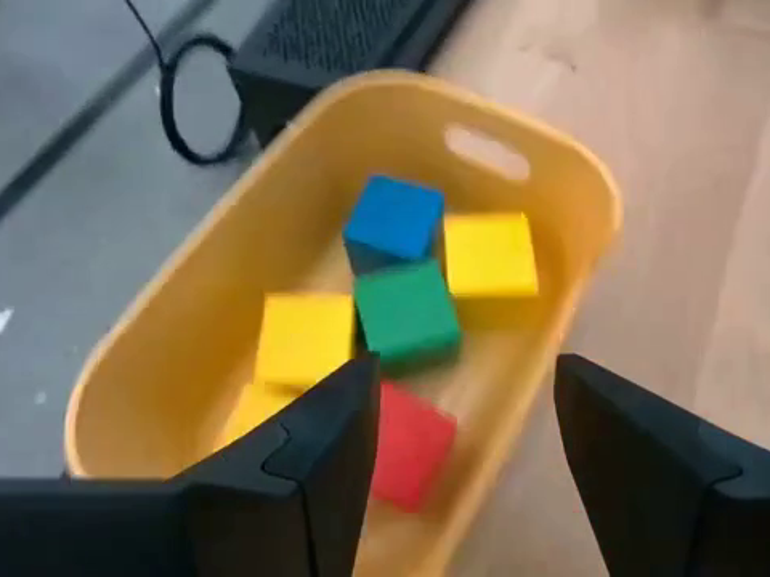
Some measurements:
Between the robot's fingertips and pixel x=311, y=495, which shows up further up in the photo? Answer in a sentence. In the photo, the robot's fingertips appear further up.
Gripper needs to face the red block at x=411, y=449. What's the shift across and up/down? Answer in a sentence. The offset is 1.3 cm to the left and 3.5 cm down.
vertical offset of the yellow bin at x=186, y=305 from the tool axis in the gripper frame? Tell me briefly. 0.2 cm up.
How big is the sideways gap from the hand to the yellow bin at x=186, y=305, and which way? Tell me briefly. Maybe 7.7 cm to the left.
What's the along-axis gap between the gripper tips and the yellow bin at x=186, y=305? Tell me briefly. 4.0 cm in the pointing direction.
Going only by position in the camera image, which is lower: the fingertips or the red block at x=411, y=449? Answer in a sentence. In the camera image, the red block at x=411, y=449 appears lower than the fingertips.
